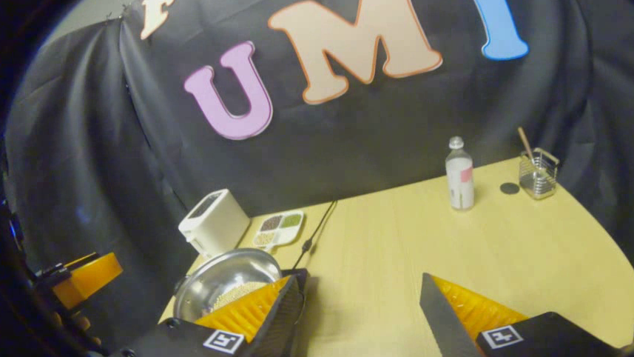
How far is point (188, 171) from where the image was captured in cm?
81.3

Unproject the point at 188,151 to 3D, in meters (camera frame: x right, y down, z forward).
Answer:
(-0.469, -0.109, 0.761)

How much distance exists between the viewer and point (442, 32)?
0.420 m

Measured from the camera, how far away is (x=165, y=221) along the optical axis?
2.566 ft

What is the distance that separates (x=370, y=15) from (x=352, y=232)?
636 millimetres

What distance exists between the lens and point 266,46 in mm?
530

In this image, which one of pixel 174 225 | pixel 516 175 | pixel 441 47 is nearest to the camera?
pixel 441 47

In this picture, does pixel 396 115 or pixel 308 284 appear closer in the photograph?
pixel 308 284

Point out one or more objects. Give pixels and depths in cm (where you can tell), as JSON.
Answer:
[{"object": "black cord", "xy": [306, 246]}, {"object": "pot", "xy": [220, 277], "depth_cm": 48.8}, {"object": "wire holder", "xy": [538, 172]}, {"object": "bottle", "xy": [459, 175], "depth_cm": 45.1}]

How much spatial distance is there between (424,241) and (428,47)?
1.752ft

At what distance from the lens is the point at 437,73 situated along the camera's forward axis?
0.491 metres

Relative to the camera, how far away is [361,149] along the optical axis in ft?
2.172

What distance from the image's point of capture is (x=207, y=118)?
679 millimetres

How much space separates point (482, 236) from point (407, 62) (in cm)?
50.0

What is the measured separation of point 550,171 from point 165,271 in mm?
1362

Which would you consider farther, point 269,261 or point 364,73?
point 364,73

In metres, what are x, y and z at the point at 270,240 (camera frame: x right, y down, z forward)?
(-0.144, 0.206, 0.678)

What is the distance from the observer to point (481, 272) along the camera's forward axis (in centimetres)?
32.8
